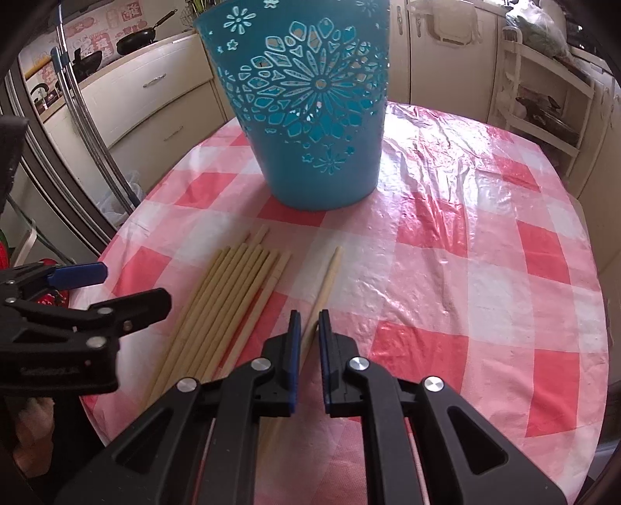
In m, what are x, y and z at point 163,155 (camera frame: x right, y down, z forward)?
(-0.767, -0.548, 0.987)

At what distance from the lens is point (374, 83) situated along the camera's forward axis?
10.5cm

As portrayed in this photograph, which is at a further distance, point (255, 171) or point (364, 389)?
point (255, 171)

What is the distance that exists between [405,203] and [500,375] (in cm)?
14.0

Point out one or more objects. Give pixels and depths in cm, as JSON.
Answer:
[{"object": "slim pale wooden chopstick", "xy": [328, 278], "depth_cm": 14.5}]

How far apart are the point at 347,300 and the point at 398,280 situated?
34 mm

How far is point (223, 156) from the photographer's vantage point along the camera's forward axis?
260 millimetres

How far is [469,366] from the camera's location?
3.83 inches

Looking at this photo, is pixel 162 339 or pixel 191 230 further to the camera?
pixel 191 230

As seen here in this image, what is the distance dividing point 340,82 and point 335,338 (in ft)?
0.405

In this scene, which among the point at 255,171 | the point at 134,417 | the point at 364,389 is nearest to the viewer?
the point at 364,389

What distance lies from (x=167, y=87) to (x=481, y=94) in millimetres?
1439

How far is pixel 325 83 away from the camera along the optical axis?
9.6 cm

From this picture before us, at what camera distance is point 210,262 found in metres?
0.167

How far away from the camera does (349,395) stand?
67 millimetres

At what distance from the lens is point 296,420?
9.9 cm

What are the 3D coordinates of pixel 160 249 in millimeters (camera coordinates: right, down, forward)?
(-134, -9, 183)

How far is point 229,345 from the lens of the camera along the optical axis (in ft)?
0.420
